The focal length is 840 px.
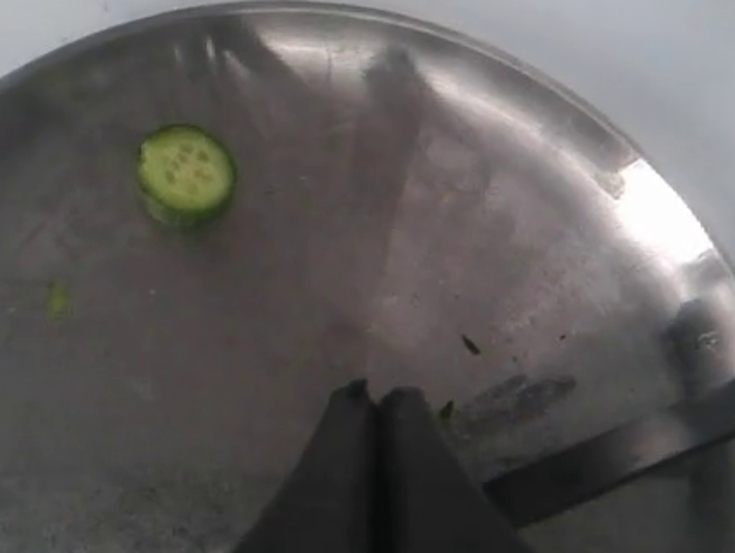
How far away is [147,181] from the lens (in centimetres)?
22.0

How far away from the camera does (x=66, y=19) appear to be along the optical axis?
0.775 feet

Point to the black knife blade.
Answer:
[732,409]

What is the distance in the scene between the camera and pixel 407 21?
25.2 cm

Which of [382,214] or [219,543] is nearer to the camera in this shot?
[219,543]

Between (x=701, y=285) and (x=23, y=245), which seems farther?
(x=701, y=285)

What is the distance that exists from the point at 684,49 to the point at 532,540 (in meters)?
0.18

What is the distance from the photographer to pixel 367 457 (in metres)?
0.10

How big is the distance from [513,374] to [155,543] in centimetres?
10.6

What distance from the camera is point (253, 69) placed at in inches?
9.57

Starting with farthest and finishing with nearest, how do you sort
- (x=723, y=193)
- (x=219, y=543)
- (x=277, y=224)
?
1. (x=723, y=193)
2. (x=277, y=224)
3. (x=219, y=543)

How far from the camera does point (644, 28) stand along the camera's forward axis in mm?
294

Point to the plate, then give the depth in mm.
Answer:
(543, 195), 262 mm

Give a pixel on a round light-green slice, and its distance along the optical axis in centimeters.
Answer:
(185, 176), 22.2 centimeters

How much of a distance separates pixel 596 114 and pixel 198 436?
0.15 m

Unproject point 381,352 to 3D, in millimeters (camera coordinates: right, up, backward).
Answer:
(4, -21, -236)

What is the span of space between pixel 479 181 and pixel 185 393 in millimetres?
108

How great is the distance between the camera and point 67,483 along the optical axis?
20.7cm

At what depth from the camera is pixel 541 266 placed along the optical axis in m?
0.26

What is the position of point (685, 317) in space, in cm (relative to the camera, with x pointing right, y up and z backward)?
(9.7, -1.2, -26.0)
